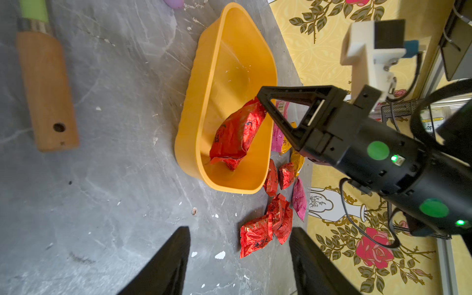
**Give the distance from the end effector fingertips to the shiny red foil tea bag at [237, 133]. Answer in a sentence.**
The shiny red foil tea bag is located 12.4 cm from the end effector's fingertips.

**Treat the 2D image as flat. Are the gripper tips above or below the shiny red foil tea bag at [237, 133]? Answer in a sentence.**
The gripper tips appear below the shiny red foil tea bag at [237, 133] in the 2D image.

